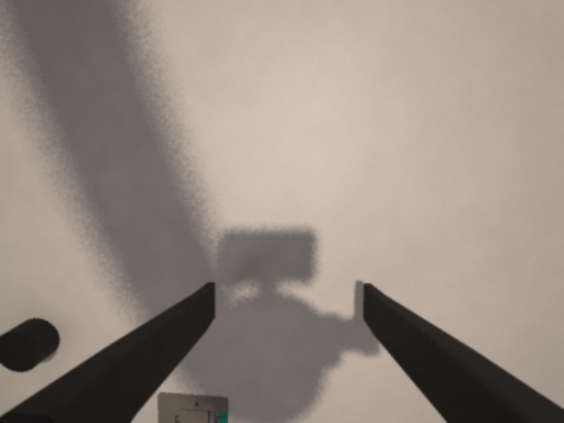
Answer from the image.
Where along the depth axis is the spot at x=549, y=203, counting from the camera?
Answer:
6.4 inches
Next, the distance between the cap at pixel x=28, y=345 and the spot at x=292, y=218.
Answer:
7.7 inches
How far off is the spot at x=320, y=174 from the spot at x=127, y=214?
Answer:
5.1 inches
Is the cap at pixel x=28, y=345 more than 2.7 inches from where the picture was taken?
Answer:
yep
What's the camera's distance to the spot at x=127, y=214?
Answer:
6.6 inches
